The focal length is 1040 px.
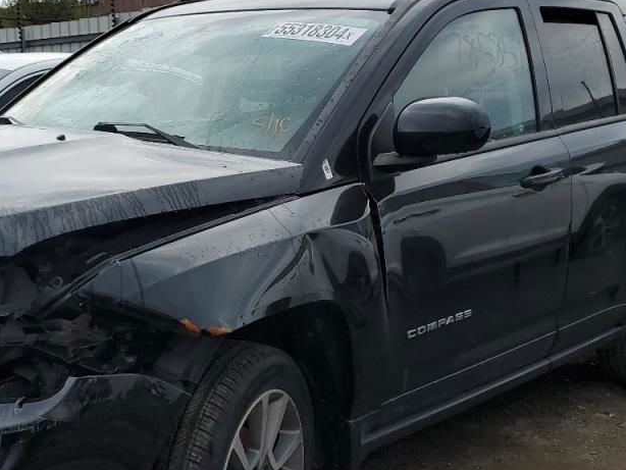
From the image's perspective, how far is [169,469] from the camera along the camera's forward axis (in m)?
2.53

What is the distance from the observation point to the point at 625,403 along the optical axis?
16.9 feet

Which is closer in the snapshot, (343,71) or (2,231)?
(2,231)

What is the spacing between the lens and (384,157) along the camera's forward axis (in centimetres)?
324

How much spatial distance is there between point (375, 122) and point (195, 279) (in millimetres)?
981

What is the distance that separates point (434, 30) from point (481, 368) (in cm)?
119

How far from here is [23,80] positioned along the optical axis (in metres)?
6.85

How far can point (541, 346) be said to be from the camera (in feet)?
13.5

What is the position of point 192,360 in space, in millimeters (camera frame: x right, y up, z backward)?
(-299, -311, -2560)

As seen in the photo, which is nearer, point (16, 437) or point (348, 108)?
point (16, 437)

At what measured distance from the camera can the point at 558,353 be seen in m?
4.29

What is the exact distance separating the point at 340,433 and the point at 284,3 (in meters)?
1.63

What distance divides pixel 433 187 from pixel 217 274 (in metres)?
1.08

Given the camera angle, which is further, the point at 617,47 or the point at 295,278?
the point at 617,47

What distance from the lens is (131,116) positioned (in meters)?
3.52

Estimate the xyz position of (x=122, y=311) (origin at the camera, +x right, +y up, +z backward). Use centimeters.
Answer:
(-44, -18, -239)

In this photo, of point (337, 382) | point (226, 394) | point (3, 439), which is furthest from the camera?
point (337, 382)

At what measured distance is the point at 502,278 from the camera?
376 cm

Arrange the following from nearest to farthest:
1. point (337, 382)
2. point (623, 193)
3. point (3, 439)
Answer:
point (3, 439)
point (337, 382)
point (623, 193)

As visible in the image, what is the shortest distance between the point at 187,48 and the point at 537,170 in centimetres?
135

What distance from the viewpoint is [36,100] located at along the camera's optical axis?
13.0 feet

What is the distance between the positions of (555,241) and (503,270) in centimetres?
38

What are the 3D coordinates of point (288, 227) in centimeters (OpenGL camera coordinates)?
(-7, 2, -287)
